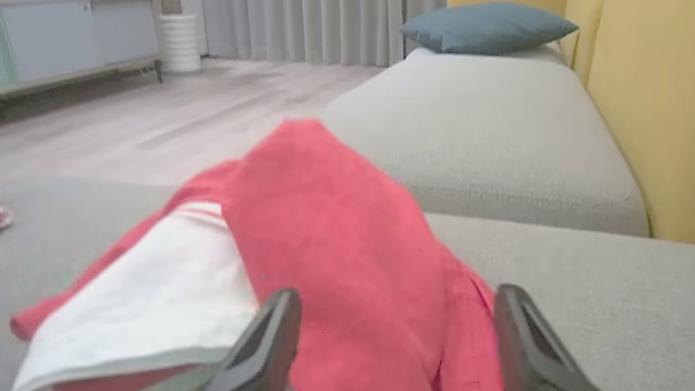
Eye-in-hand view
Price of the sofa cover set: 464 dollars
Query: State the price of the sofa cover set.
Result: 464 dollars
Query: Tell me by how much the spot at (208,86) is farther from the camera than the spot at (36,231).
Result: 270 centimeters
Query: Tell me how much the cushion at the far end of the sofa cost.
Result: Can't tell from the photo.
Query: What distance separates the crumpled garment @ (351,264) from the camera?
Result: 19 centimeters
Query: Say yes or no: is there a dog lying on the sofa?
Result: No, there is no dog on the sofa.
Query: i need the depth for the spot at (162,0)
Result: 344 centimeters
Query: depth from camera for the spot at (189,21)
Result: 343 centimeters
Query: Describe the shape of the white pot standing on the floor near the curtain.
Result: It is roughly cylindrical, with horizontal ridges around it.
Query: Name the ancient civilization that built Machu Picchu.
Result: The Inca
